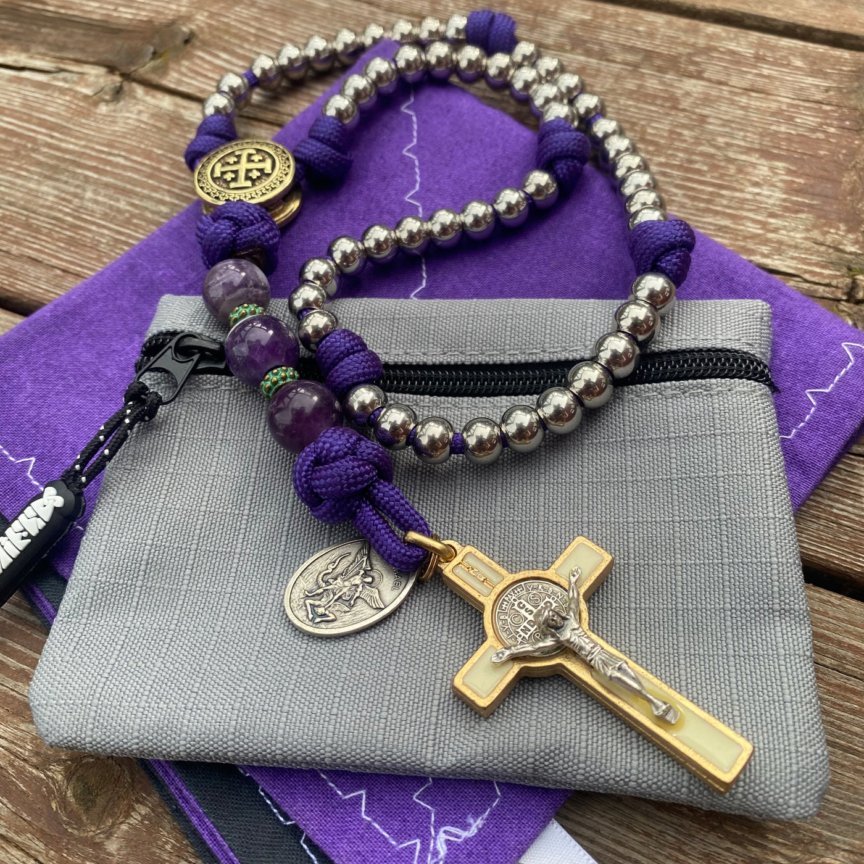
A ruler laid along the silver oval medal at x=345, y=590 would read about 0.026 meters.
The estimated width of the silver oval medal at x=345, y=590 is 0.017 meters.
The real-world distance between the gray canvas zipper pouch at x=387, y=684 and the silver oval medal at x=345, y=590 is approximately 0.020 meters.
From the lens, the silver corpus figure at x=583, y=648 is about 0.236 meters away.
